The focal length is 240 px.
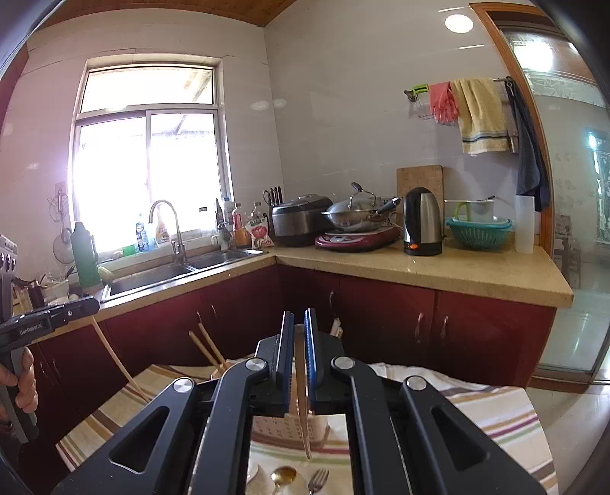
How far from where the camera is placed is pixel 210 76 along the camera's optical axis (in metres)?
1.370

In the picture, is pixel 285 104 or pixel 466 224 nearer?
pixel 466 224

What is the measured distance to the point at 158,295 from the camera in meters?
0.721

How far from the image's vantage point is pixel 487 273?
475 mm

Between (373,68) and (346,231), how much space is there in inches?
39.87

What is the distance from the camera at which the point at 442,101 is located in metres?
0.683

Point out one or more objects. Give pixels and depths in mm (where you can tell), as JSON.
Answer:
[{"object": "beige slotted basket", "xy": [290, 426], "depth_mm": 308}, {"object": "gold spoon", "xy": [284, 475]}, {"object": "counter", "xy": [438, 270], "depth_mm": 569}, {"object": "fork", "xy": [318, 480]}]

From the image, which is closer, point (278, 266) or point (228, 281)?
point (228, 281)

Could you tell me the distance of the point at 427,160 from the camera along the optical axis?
94.9 centimetres

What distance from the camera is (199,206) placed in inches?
58.03

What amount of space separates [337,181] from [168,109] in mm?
1296

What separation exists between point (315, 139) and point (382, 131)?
0.512 meters

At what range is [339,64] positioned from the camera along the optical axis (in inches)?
43.14

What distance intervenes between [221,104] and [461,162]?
1620 mm

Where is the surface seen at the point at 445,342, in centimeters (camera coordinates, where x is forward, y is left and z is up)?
(55.8, -43.4, -24.0)

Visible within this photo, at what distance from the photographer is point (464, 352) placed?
0.514 m

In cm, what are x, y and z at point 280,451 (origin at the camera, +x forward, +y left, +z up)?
(31.4, 3.0, -34.0)

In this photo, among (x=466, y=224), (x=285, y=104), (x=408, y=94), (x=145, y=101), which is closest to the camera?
(x=466, y=224)
